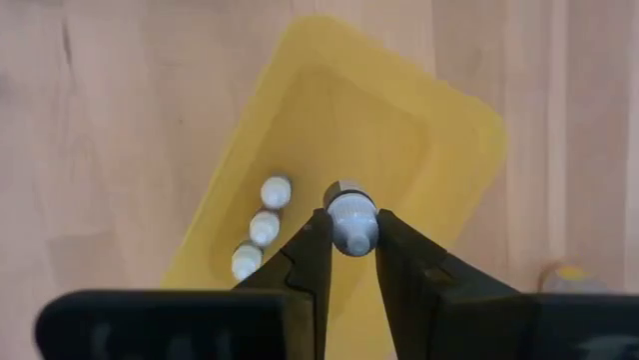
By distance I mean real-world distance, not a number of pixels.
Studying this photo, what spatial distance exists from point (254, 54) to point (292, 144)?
6.3 cm

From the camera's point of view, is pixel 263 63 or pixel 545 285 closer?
pixel 263 63

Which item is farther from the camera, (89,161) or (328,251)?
(89,161)

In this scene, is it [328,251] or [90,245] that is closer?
[328,251]

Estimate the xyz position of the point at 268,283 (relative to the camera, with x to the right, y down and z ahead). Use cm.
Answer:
(-1.0, 1.9, 6.1)

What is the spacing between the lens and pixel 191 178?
217 mm

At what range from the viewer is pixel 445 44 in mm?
214

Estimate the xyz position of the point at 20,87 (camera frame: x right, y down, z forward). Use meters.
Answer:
(-0.192, -0.059, 0.204)

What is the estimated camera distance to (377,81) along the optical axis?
21.5 centimetres

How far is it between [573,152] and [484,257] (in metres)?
0.099

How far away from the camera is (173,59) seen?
0.205 metres

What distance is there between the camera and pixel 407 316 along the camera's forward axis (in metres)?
0.074

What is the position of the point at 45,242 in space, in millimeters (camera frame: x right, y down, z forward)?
(-188, 42, 217)

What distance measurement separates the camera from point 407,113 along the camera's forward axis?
0.220 m

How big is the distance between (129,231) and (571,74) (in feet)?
1.070

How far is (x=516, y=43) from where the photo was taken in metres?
0.218

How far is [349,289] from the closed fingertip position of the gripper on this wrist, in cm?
14.3

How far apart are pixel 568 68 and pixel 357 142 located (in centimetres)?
15.7

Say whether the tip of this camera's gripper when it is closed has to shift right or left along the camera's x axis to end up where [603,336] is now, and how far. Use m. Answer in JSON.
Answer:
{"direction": "right", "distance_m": 0.020}

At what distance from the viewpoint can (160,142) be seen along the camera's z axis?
0.212 m

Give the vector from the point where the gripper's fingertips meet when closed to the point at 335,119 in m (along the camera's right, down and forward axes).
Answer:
(0.000, -0.060, 0.108)

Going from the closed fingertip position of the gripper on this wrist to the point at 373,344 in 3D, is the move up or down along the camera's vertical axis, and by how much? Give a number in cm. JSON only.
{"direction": "down", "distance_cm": 10.7}

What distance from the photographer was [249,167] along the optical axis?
218mm

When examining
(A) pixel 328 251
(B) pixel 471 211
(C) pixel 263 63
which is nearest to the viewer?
(A) pixel 328 251

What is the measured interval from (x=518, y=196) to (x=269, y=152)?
18.4cm

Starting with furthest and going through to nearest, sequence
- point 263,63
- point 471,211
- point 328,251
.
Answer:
point 471,211, point 263,63, point 328,251

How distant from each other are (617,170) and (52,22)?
399 millimetres
